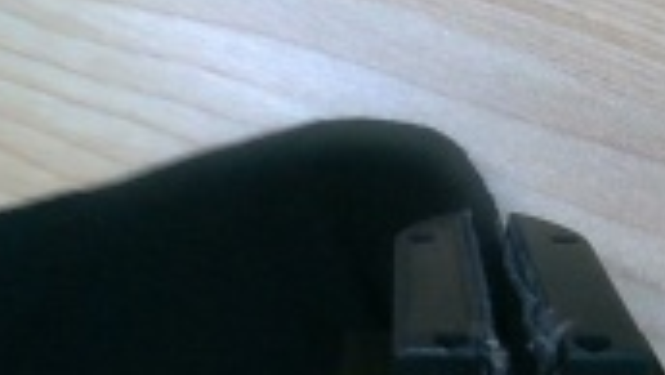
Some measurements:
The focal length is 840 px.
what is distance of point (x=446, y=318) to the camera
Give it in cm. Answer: 7.8 centimeters
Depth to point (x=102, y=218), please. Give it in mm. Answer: 112 millimeters
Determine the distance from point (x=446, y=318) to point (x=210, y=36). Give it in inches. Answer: 3.2 inches
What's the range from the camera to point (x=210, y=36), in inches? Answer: 5.6 inches
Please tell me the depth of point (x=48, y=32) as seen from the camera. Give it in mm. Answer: 148 millimeters
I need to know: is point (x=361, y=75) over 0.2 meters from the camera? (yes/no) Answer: No
